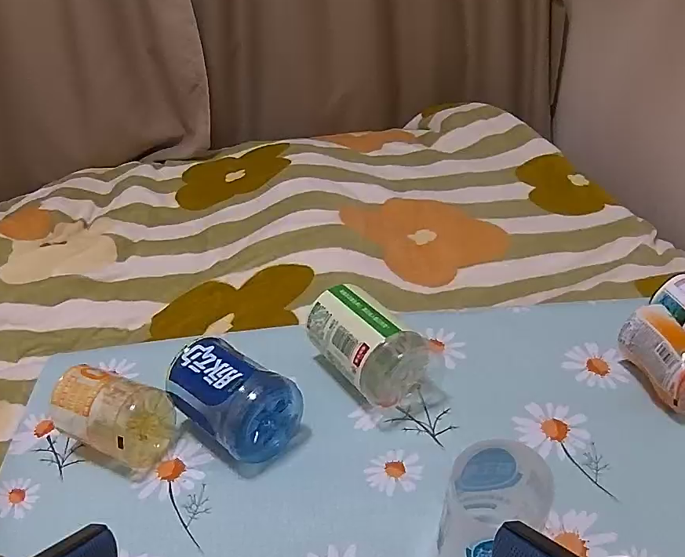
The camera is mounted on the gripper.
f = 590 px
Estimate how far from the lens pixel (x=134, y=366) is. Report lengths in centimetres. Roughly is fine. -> approximately 50 cm
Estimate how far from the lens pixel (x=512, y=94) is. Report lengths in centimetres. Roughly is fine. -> approximately 159 cm
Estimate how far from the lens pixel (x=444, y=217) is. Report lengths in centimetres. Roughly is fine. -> approximately 108 cm
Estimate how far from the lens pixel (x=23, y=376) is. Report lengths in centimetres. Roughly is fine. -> approximately 77 cm
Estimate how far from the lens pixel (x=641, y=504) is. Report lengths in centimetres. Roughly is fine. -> approximately 35 cm
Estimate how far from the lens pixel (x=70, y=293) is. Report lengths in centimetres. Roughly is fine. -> approximately 94 cm
